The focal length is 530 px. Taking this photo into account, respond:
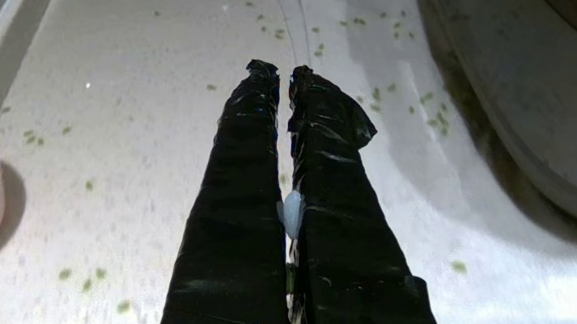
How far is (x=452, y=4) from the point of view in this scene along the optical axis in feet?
1.362

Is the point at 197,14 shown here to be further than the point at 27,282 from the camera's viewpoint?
Yes

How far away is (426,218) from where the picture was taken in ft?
1.243

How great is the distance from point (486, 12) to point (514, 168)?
0.391 ft

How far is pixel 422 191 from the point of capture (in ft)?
1.293

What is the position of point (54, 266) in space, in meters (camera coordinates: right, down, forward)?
(-0.160, 0.071, 0.348)

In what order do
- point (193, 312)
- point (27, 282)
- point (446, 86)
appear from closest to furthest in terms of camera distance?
point (193, 312), point (27, 282), point (446, 86)

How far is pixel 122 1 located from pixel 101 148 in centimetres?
22.1

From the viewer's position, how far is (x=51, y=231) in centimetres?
36.4

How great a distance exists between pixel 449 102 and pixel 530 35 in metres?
0.138

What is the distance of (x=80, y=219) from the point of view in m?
0.371

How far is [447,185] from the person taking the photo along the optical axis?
0.398m

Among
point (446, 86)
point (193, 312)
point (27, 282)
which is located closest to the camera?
point (193, 312)

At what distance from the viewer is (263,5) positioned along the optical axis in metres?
0.551

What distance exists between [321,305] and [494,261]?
0.310 metres

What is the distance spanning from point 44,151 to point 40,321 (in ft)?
0.460

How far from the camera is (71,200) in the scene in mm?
380

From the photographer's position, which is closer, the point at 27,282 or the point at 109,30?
the point at 27,282

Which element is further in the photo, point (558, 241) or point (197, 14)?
point (197, 14)

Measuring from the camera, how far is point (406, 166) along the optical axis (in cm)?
40.7

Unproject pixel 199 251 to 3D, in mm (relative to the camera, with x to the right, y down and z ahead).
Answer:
(-15, 14, 85)

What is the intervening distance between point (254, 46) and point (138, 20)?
0.130 meters

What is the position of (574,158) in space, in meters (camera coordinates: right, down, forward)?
(0.161, -0.003, 0.318)
